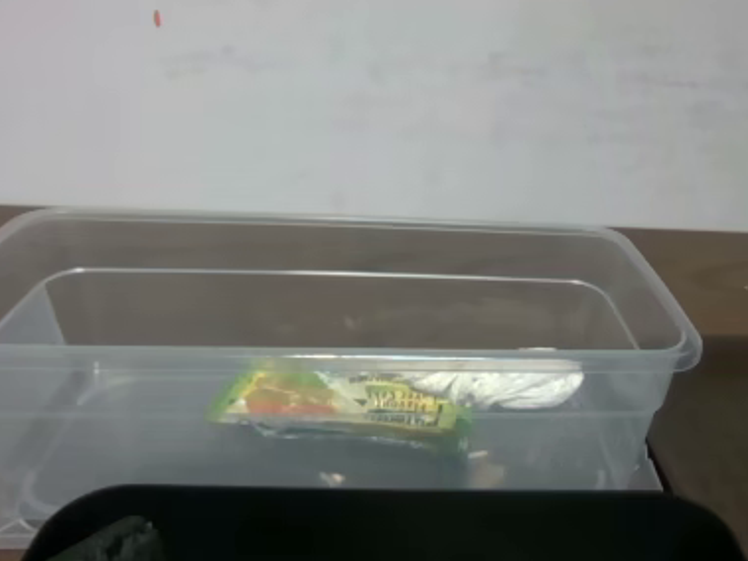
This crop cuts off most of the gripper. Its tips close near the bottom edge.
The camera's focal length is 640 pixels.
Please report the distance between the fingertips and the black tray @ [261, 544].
Around 20.2 cm, I'd say.

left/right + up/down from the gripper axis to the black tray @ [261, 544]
Move 8.4 cm left and 13.1 cm down.

